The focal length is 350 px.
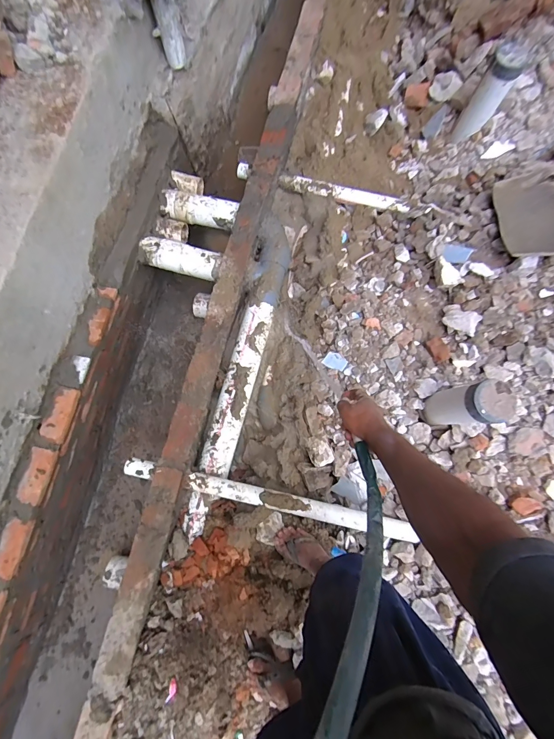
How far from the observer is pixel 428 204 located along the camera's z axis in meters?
1.444

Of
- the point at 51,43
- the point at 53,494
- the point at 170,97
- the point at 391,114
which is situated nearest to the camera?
the point at 51,43

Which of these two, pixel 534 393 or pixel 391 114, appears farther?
pixel 391 114

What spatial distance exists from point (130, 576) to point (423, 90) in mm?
2346

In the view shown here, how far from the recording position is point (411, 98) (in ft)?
5.501

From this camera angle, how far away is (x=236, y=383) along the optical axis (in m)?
1.290

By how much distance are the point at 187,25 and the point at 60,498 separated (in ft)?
6.211

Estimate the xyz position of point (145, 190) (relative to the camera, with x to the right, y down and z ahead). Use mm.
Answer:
(-527, -715, 1390)

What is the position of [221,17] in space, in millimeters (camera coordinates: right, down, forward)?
(-258, -1637, 1619)

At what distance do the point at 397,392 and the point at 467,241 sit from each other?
25.74 inches

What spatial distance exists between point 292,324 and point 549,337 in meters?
0.886

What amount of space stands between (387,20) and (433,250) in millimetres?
1387

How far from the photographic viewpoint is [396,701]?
16.51 inches

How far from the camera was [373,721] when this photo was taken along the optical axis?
1.348 ft

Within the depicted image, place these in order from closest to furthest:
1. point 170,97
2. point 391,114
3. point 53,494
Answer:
point 53,494 < point 170,97 < point 391,114

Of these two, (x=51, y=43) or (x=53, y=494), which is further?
(x=53, y=494)

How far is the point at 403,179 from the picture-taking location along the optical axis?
1621 millimetres

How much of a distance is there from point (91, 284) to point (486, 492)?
1.547 meters

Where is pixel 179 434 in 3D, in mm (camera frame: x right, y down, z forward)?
(-335, 223, 1194)

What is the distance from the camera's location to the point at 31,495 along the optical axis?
114.6 cm

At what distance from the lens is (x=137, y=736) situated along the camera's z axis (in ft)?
3.414

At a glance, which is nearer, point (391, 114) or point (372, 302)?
point (372, 302)

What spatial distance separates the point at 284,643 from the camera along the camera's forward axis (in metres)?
1.062
